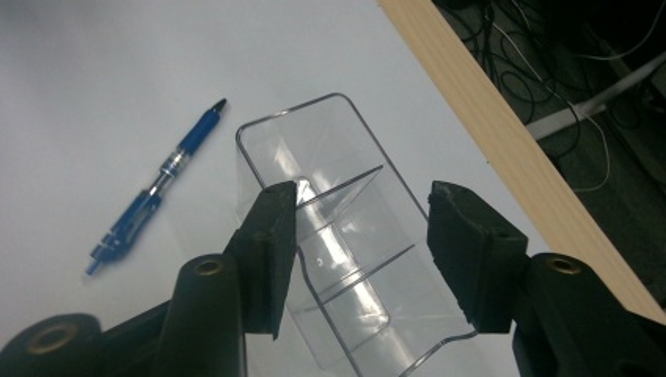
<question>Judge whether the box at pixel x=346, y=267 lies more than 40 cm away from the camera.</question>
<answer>No.</answer>
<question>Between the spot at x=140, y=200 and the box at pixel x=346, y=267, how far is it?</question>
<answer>~14.4 cm.</answer>
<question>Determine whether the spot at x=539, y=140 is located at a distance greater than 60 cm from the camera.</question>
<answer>Yes.</answer>
